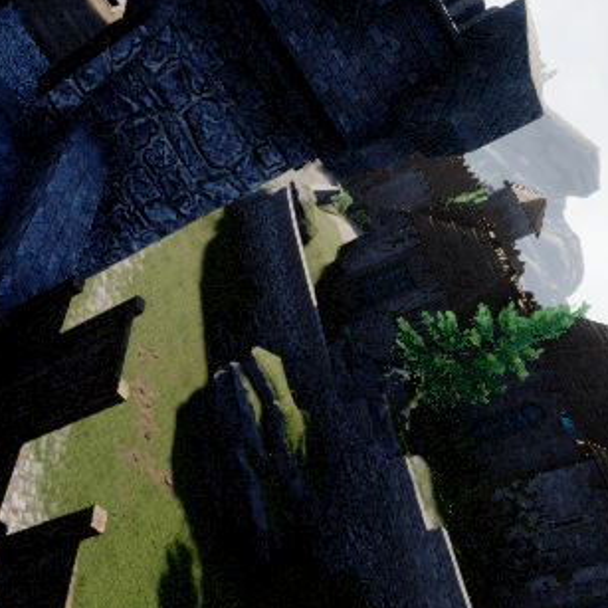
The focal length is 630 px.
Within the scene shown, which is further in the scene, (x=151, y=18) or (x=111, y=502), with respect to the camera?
(x=111, y=502)

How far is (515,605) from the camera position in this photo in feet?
102

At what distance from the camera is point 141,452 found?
25.7 meters

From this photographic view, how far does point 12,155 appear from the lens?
10016mm

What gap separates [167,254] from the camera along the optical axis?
33.7m

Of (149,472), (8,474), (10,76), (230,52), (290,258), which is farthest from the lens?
(290,258)

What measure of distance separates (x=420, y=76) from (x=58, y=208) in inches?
229

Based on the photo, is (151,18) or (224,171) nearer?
(151,18)

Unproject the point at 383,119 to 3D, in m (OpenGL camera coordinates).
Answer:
(1.22, 2.90, -9.97)

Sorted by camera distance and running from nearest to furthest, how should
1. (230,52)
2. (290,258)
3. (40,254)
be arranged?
1. (40,254)
2. (230,52)
3. (290,258)

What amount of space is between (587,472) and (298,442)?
482 inches

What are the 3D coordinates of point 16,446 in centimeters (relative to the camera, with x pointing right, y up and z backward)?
(-257, -127, -562)

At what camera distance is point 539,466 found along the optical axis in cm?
3563

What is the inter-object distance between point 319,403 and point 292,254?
924cm

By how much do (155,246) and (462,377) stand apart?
15774 mm

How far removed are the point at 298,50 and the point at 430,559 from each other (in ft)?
79.0

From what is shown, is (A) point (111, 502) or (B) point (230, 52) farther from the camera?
(A) point (111, 502)

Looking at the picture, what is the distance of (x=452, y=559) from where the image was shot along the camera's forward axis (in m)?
28.5

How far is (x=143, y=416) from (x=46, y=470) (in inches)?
242

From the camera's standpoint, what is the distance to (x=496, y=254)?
39.3 meters

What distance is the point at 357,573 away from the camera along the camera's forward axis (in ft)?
96.7

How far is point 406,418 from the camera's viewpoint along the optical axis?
33524mm

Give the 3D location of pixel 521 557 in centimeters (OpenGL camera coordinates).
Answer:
(873, -1027, -3180)
